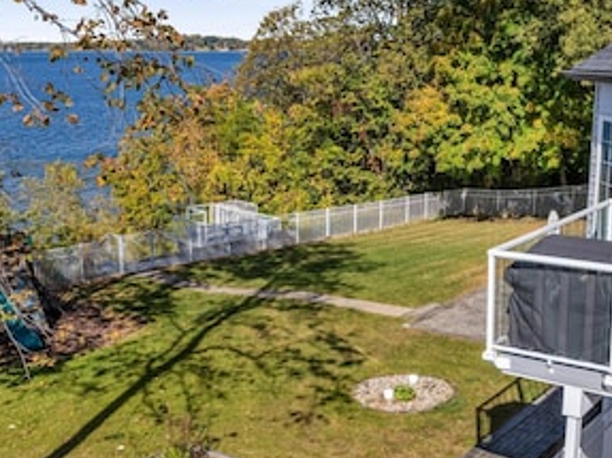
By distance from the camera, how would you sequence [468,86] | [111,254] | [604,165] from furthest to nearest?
[468,86], [111,254], [604,165]

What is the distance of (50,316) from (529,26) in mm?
21365

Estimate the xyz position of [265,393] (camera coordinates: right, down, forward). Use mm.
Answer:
(-789, 3189, 16556)

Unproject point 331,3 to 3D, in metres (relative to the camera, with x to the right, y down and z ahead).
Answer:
(1.16, -10.32, 39.15)

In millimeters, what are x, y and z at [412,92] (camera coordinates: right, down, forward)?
(4593, -5885, 37008)

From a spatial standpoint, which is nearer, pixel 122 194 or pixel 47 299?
pixel 47 299

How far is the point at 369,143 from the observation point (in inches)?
1543

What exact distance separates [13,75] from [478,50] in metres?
31.0

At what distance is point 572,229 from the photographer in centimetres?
1314

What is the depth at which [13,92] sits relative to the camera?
272 inches

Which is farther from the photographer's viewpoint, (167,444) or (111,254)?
(111,254)

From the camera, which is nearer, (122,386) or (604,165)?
(604,165)

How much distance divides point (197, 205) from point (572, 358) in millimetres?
26840

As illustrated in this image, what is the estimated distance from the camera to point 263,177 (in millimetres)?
37152

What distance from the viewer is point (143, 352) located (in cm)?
1898

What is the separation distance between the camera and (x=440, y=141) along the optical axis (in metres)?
35.8

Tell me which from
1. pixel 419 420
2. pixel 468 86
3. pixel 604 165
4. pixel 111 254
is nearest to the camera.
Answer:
pixel 604 165

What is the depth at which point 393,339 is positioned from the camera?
1947 cm

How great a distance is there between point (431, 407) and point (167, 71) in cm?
991

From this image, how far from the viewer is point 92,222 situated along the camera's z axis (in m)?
35.1

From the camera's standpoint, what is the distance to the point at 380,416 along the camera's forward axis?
49.9 ft

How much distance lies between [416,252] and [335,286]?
209 inches

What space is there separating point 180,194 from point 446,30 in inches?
631
